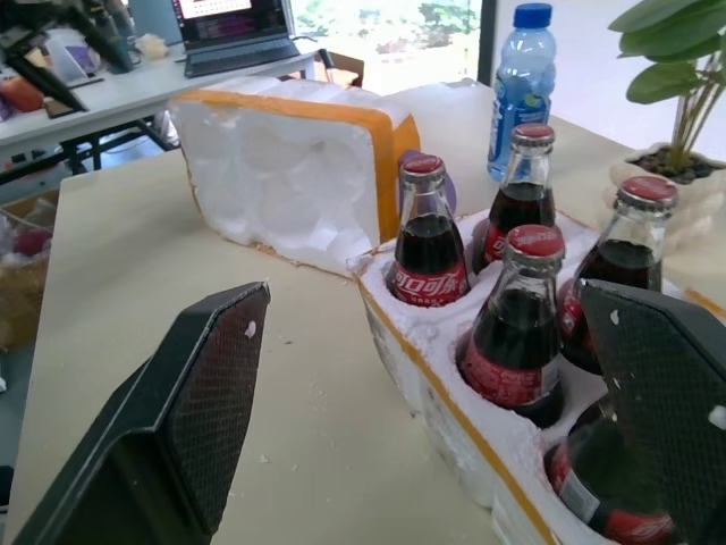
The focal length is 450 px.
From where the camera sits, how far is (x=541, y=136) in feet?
0.954

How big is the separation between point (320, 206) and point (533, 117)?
29.6 centimetres

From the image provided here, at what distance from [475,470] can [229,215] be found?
0.379m

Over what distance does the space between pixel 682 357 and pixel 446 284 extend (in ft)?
0.776

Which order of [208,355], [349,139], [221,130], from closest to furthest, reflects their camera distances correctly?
[208,355]
[349,139]
[221,130]

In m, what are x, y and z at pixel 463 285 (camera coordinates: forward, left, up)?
(0.314, -0.074, -0.010)

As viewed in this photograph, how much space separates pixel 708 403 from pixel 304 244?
441 millimetres

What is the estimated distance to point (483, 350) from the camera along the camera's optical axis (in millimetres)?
244

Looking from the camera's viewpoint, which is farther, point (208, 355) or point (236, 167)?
point (236, 167)

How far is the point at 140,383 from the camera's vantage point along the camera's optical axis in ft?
0.204

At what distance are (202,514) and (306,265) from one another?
0.441 meters

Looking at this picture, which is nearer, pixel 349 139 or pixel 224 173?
pixel 349 139

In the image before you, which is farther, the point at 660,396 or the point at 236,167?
the point at 236,167

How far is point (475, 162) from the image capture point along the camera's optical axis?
655mm

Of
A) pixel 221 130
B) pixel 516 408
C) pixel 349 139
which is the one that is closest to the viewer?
pixel 516 408

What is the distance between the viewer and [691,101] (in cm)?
40.7

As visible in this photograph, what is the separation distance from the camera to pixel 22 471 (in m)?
0.340

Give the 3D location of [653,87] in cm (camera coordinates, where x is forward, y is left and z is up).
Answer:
(39.0, -26.1, 16.2)

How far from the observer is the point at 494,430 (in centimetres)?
22.5

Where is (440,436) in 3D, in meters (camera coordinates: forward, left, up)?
(0.293, -0.054, -0.109)

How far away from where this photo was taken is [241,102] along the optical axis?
41.8 cm

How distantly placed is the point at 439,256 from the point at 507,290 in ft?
0.254

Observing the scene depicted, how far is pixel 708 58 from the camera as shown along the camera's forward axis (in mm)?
364
